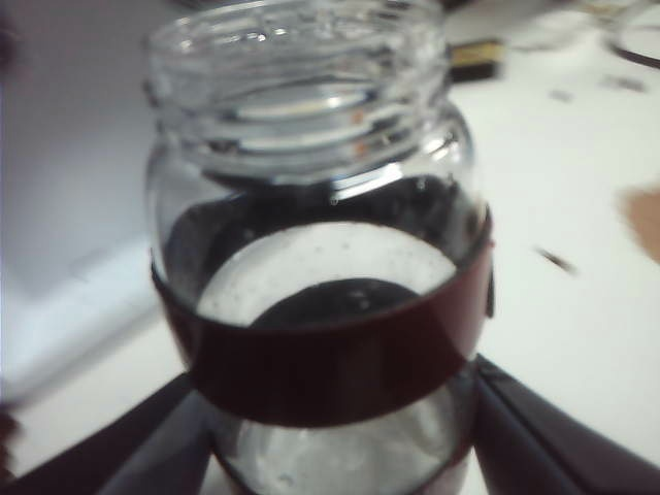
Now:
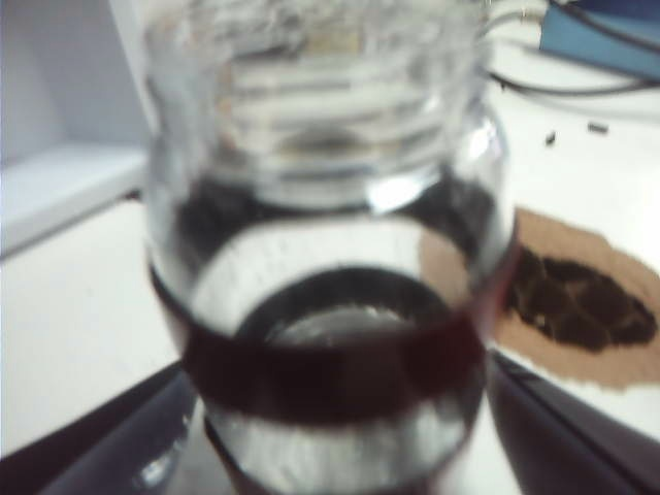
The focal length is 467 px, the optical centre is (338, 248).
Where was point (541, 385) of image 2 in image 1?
on the gripper
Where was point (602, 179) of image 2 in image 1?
out of view
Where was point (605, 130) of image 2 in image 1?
out of view
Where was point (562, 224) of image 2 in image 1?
out of view
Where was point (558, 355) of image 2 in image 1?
out of view
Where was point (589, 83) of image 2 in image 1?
out of view
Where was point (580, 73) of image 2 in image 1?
out of view
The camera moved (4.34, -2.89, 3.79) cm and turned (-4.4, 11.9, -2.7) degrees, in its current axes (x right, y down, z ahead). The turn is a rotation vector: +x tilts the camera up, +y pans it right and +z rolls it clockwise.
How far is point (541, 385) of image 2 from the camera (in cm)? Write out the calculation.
Same point in image 1: it moves with the camera, so can't triangulate
Depth by eye: about 8.8 cm
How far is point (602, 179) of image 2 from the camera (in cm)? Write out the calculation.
Same point in image 1: out of view, so can't triangulate
Depth by eye: about 25.5 cm
